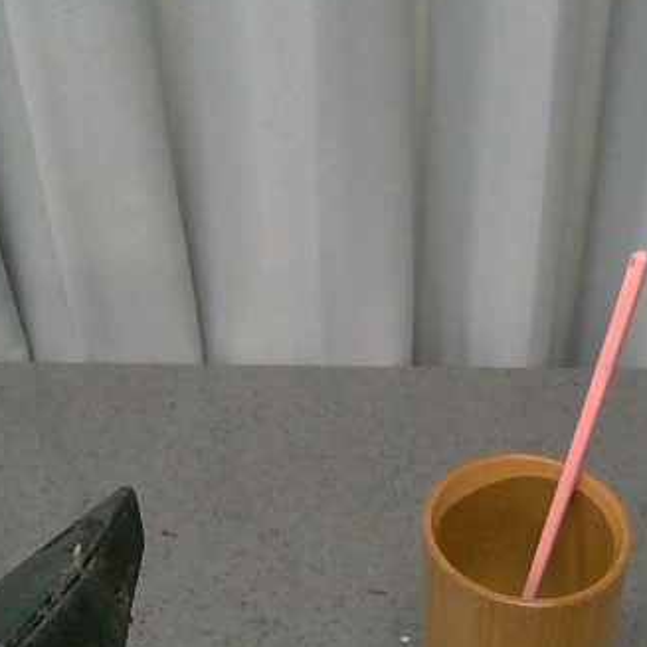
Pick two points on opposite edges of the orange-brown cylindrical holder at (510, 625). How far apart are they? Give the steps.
True size ~ 7.2 cm
Opposite edges: (426, 625), (614, 625)
Apparent size = 614 - 426 = 188 px
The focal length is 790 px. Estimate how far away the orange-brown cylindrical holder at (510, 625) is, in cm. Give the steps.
Distance = focal length * true size / apparent size = 790 * 7.2 / 188 = 30.3 cm
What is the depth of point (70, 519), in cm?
48.9
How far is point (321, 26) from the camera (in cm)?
49.3
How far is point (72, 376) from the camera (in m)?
0.622
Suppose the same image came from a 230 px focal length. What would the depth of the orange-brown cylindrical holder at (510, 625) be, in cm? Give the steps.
Distance = focal length * true size / apparent size = 230 * 7.2 / 188 = 8.8 cm
